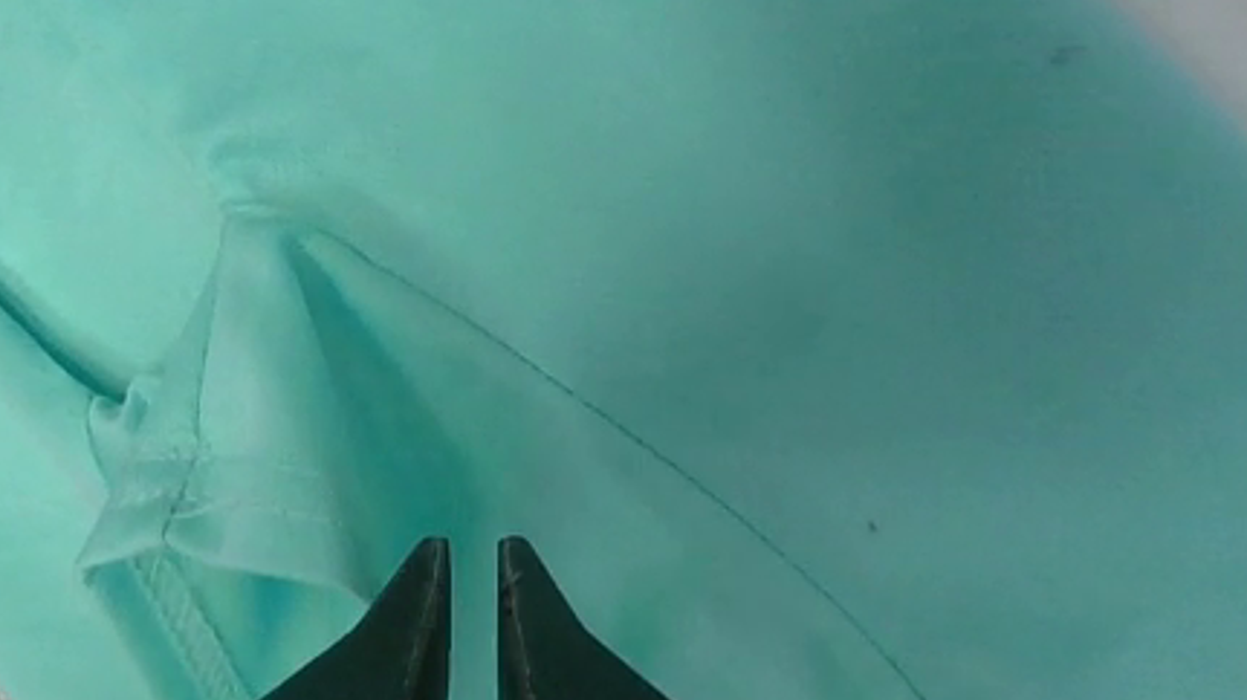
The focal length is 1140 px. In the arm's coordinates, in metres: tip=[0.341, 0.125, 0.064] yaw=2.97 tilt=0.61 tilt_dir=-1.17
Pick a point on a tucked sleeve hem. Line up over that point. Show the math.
Tucked sleeve hem: pixel (227, 446)
Where the gripper would land: (574, 434)
Error right in the image ≈ -0.043 m
Error up in the image ≈ 0.006 m
Image right, in the arm's axes = (cos(yaw), sin(yaw)) = (cos(2.97), sin(2.97)) = (-0.985, 0.171)
Image up, in the arm's axes = (-sin(yaw), cos(yaw)) = (-0.171, -0.985)
Move = error right * image right + error up * image up = -0.043 * (-0.985, 0.171) + 0.006 * (-0.171, -0.985) = (0.041, -0.013) m
New position = tip + move = (0.341, 0.125) + (0.041, -0.013) = (0.382, 0.112) m
Distance to move = sqrt(0.041^2 + (-0.013)^2) = 0.043 m
Lined up already (within 0.02 m)? 0.043 >= 0.02, so no
